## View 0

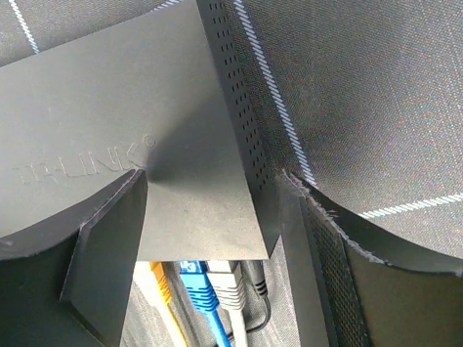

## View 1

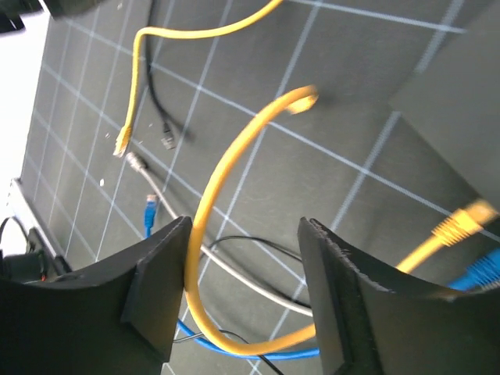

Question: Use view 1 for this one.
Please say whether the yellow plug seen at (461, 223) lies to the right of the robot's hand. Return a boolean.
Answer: true

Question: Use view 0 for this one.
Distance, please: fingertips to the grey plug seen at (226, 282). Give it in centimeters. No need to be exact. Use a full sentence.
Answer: The distance separating the grey plug seen at (226, 282) from the fingertips is 6 centimeters.

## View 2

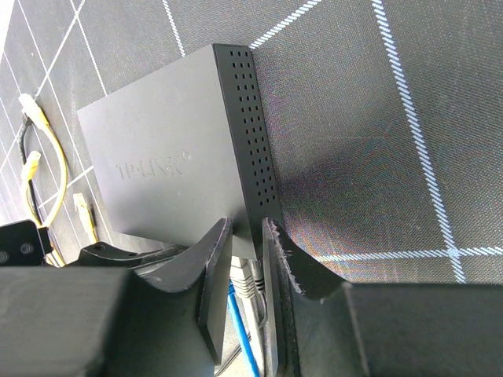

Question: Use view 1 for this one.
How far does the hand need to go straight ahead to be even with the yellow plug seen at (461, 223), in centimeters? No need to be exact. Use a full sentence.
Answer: Moving straight along its axis, the tool tip reaches the level of the yellow plug seen at (461, 223) after 2 centimeters.

